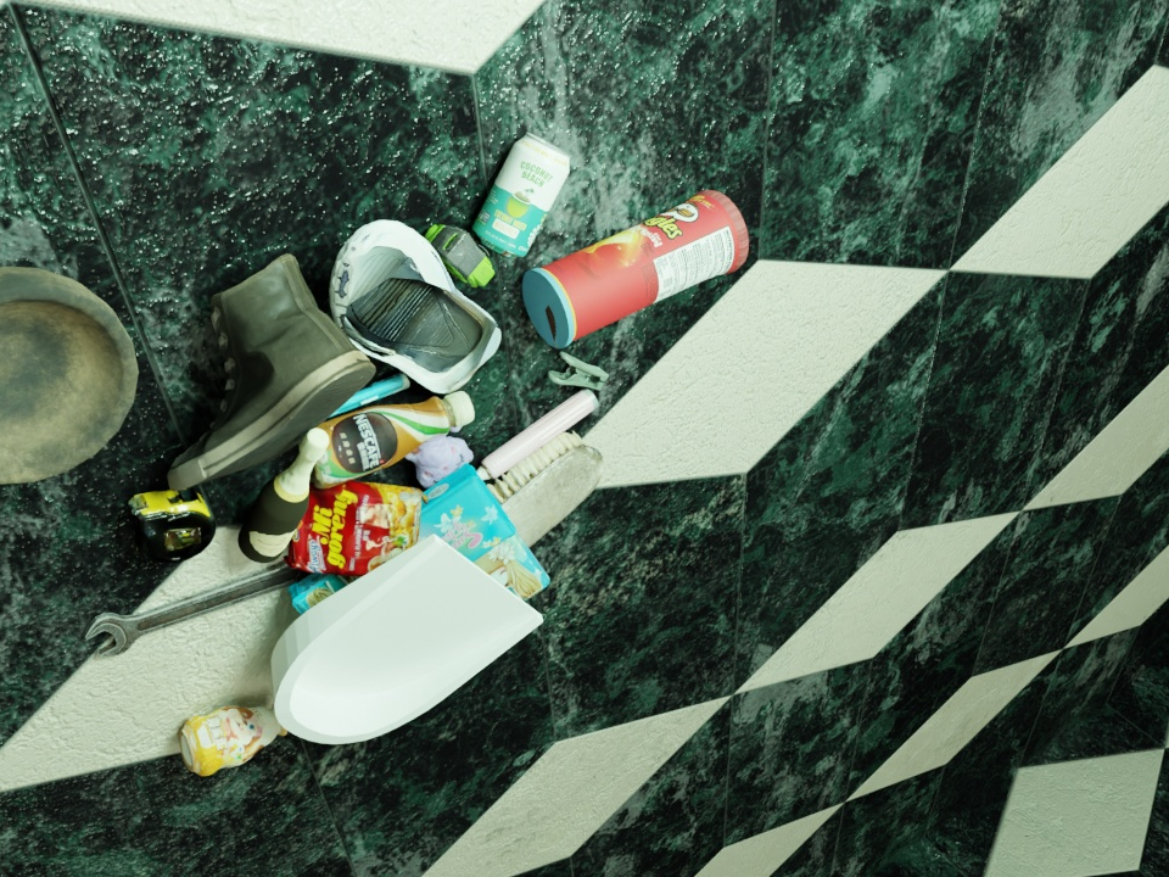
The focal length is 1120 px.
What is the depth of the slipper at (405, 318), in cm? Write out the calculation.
Edges: (347, 239), (467, 383)
True size across the line of sight ≈ 16.6 cm
Size in pixels = sqrt((467 - 347)^2 + (383 - 239)^2) = 187 px
Distance from the camera = focal length * true size / size in pixels = 1120 * 16.6 / 187 = 99.4 cm
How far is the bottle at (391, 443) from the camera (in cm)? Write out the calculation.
Edges: (313, 468), (474, 418)
True size across the line of sight ≈ 15.9 cm
Size in pixels = sqrt((474 - 313)^2 + (468 - 418)^2) = 169 px
Distance from the camera = focal length * true size / size in pixels = 1120 * 15.9 / 169 = 105.4 cm
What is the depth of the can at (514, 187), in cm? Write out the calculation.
Edges: (550, 143), (494, 251)
True size across the line of sight ≈ 10.8 cm
Size in pixels = sqrt((550 - 494)^2 + (251 - 143)^2) = 122 px
Distance from the camera = focal length * true size / size in pixels = 1120 * 10.8 / 122 = 99.1 cm
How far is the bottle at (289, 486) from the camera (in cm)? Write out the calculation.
Edges: (322, 429), (252, 560)
True size across the line of sight ≈ 13.3 cm
Size in pixels = sqrt((322 - 252)^2 + (560 - 429)^2) = 149 px
Distance from the camera = focal length * true size / size in pixels = 1120 * 13.3 / 149 = 100.0 cm
